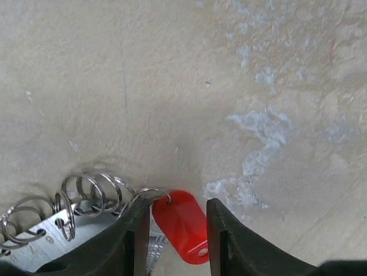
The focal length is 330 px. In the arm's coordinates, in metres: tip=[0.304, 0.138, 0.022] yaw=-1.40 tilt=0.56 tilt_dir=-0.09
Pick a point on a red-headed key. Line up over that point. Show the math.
Red-headed key: at (183, 227)
Going straight down, the gripper lands at: (176, 201)
Gap right in the image: about 0.001 m
Gap up in the image: about -0.009 m
Image right, in the arm's axes = (cos(yaw), sin(yaw)) = (cos(-1.40), sin(-1.40)) = (0.170, -0.985)
Image up, in the arm's axes = (-sin(yaw), cos(yaw)) = (0.985, 0.170)
Move = gap right * image right + gap up * image up = 0.001 * (0.170, -0.985) + (-0.009) * (0.985, 0.170) = (-0.009, -0.003) m
Target = tip + move = (0.304, 0.138) + (-0.009, -0.003) = (0.295, 0.135) m
Length of the move = sqrt((-0.009)^2 + (-0.003)^2) = 0.009 m
Lined up before moving (within 0.02 m)? 0.009 < 0.02, so yes
